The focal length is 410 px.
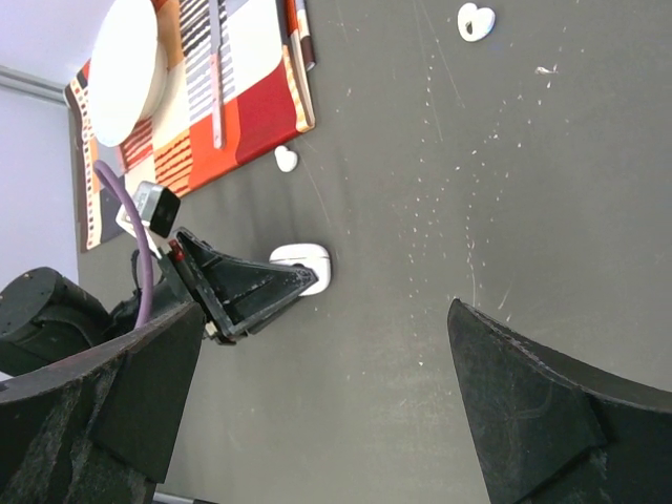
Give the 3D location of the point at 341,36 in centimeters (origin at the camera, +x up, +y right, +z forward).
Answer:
(20.0, 0.5, 37.2)

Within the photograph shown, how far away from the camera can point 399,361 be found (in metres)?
0.33

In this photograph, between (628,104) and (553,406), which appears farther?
(628,104)

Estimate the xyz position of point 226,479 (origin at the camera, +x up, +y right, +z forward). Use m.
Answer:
(-0.250, -0.122, 0.456)

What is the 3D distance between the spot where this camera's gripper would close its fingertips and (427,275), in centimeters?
18.0

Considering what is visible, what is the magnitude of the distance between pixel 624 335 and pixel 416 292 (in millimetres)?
135

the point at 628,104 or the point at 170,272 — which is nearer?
the point at 628,104

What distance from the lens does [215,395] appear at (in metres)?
0.47

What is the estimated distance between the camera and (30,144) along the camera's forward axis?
2.509 feet

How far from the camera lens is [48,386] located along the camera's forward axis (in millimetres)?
74

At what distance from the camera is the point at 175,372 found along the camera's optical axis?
0.403 ft

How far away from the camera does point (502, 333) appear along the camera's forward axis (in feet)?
0.37

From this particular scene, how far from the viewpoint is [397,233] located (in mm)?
331

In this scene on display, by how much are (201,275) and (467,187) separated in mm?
214

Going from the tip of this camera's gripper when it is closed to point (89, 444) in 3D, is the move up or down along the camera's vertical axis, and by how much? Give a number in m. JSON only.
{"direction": "down", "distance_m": 0.017}

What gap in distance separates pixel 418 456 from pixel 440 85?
0.28 meters

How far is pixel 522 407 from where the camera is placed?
3.66 inches

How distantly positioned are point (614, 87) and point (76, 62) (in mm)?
874

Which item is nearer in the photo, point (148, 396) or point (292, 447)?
point (148, 396)

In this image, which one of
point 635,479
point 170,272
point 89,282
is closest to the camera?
point 635,479

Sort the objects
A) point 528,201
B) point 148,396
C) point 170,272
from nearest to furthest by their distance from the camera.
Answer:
1. point 148,396
2. point 528,201
3. point 170,272

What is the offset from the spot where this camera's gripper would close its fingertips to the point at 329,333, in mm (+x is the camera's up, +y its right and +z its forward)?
(-50, -2, 222)

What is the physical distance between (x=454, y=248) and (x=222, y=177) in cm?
29.2

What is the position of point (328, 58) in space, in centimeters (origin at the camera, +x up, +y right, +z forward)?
(18.4, -0.7, 38.1)

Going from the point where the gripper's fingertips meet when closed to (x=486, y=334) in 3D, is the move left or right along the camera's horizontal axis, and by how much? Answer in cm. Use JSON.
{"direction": "right", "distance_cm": 4.6}

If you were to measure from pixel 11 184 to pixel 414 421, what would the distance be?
80.2cm

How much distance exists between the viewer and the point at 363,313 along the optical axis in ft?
1.14
